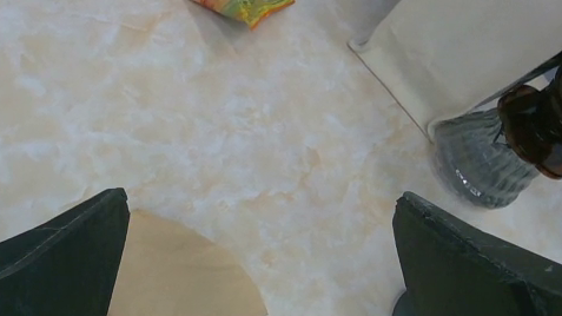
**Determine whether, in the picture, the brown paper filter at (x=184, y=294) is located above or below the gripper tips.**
In the picture, the brown paper filter at (x=184, y=294) is below the gripper tips.

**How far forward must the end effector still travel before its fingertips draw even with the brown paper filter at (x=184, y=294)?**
The brown paper filter at (x=184, y=294): 2.0 in.

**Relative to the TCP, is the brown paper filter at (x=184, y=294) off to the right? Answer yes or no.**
No

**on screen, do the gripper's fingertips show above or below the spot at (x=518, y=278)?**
The gripper's fingertips appear above the spot at (x=518, y=278) in the camera image.

